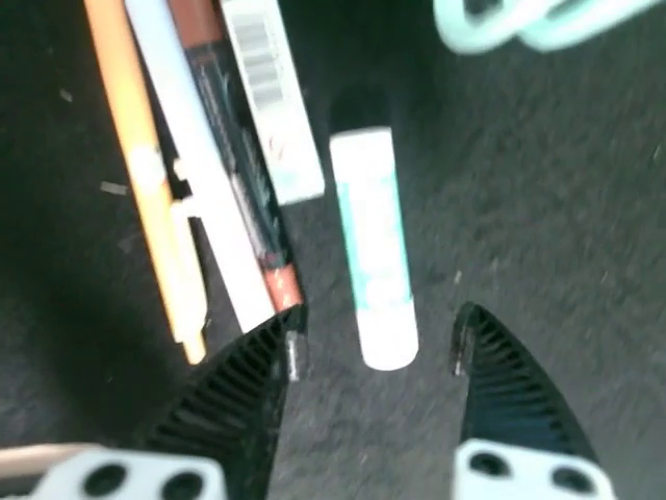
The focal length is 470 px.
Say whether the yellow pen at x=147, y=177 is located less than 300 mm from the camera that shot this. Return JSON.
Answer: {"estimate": true}
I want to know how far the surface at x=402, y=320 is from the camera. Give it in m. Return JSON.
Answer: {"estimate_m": 0.176}
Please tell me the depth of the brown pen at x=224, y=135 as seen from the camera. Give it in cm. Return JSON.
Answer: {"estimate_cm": 15.7}
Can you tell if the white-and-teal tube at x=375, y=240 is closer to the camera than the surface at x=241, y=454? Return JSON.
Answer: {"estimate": false}
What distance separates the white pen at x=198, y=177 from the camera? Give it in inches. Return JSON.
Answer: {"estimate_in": 6.3}
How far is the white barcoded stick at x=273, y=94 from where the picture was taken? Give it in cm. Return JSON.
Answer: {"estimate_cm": 15.6}
